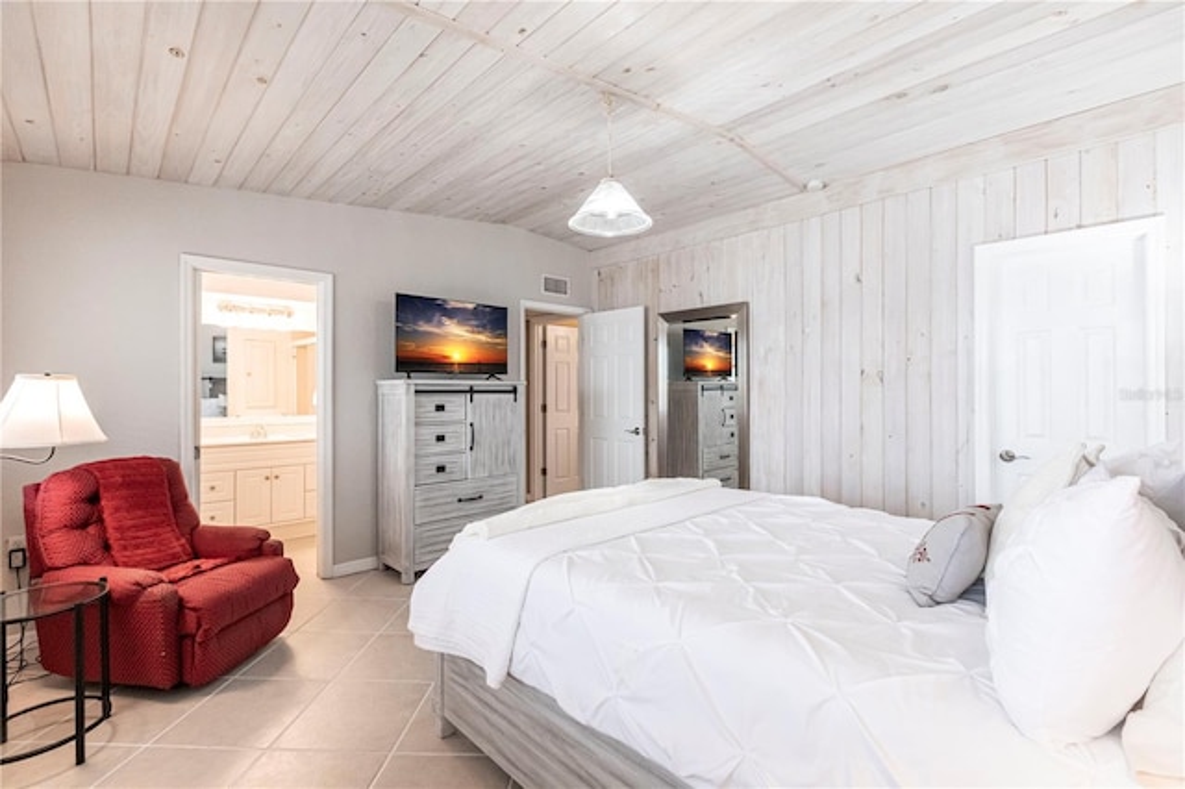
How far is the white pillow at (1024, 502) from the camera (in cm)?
148.4
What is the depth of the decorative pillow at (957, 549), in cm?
145.3
